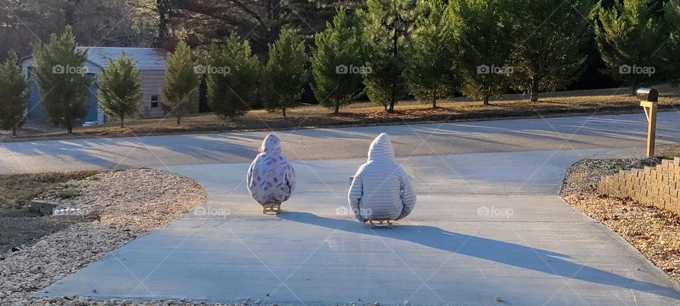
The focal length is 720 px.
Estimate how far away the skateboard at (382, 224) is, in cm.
890.2
